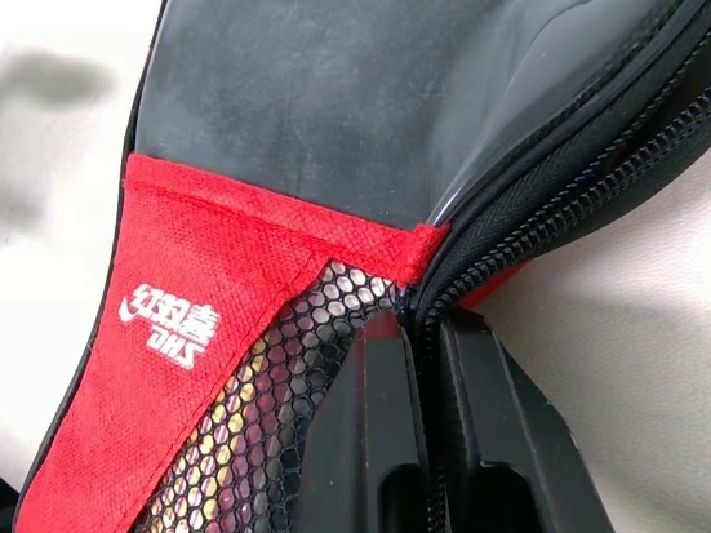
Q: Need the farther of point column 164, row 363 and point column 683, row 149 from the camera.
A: point column 164, row 363
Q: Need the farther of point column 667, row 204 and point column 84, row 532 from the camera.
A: point column 84, row 532
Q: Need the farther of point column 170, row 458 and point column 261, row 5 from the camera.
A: point column 261, row 5
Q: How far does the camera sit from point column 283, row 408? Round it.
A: 0.11 m
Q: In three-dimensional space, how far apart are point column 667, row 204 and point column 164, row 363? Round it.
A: 0.12 m
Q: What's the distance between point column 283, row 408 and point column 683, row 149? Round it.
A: 0.09 m
